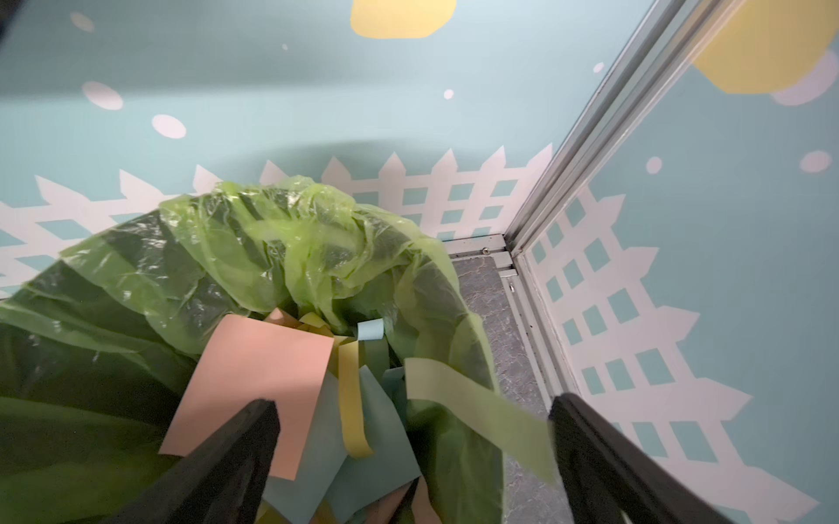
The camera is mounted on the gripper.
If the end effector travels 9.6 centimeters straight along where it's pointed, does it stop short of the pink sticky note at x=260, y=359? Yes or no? no
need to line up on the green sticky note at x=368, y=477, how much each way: For the TCP to aim directly at the green sticky note at x=368, y=477, the required in-plane correction is 3.2 centimeters to the left and 13.0 centimeters down.
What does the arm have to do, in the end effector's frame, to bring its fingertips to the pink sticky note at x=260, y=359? Using the gripper's own axes, the move from the fingertips to the pink sticky note at x=260, y=359 is 9.9 centimeters to the left, 5.2 centimeters down and 7.6 centimeters forward.
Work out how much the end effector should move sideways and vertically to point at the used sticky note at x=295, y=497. In the plane perpendicular to the gripper's axis, the tool must move to align with the used sticky note at x=295, y=497 by 7.1 centimeters to the left and 11.3 centimeters down.
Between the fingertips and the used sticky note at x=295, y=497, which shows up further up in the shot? The fingertips are further up in the shot.
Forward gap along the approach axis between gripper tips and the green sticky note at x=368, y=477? Projected onto the approach axis, the distance from the fingertips to the green sticky note at x=368, y=477 comes to 5.4 centimeters.
